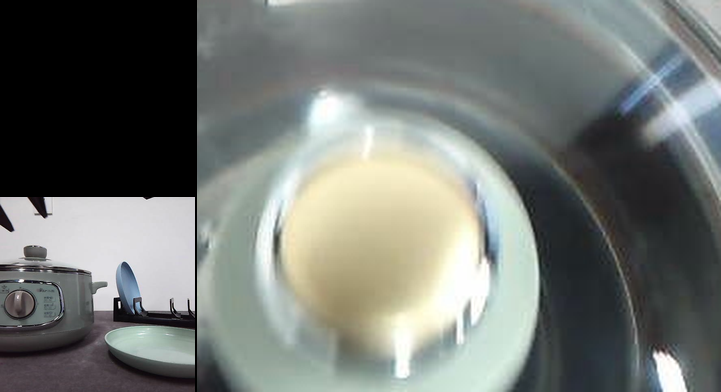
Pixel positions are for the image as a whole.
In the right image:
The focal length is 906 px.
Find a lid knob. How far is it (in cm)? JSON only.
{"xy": [377, 258], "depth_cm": 17.1}
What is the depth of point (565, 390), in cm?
32.7
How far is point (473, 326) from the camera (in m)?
0.188
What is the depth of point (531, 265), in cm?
20.1
